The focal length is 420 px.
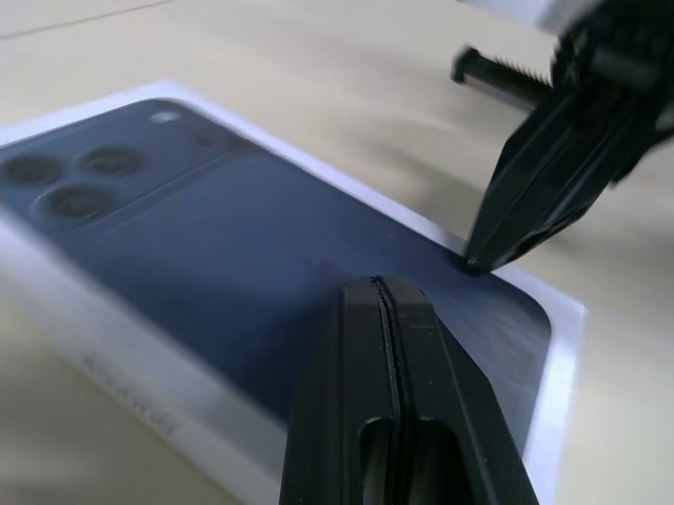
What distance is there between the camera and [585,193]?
0.117 m

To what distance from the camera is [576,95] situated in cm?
12.7

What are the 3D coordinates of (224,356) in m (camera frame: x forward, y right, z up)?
(0.094, -0.025, -0.023)

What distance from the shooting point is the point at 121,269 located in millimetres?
105

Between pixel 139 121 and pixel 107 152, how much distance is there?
0.075ft

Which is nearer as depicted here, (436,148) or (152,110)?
(152,110)

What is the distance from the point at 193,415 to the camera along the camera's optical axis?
3.49 inches

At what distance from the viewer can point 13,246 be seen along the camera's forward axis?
0.103 metres

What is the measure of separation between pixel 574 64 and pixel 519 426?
4.34 inches

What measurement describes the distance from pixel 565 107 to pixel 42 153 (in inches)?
6.45

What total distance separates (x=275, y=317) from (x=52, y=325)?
5.5 centimetres

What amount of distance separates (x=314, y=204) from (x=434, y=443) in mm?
95

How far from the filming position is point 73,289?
0.325 feet

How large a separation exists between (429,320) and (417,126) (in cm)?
19.3

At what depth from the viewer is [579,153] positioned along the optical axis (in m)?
0.118

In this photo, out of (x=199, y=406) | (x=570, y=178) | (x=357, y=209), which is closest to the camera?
(x=199, y=406)

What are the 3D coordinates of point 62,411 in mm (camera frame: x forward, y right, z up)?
(97, -65, -37)

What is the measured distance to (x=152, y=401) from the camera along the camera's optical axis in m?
0.092

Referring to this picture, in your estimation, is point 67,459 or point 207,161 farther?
point 207,161

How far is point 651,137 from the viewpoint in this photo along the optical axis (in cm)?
11.9

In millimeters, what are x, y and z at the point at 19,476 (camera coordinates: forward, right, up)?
(88, -68, -48)

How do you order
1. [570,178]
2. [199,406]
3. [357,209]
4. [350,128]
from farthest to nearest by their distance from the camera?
[350,128], [357,209], [570,178], [199,406]

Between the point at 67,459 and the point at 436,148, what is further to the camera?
the point at 436,148
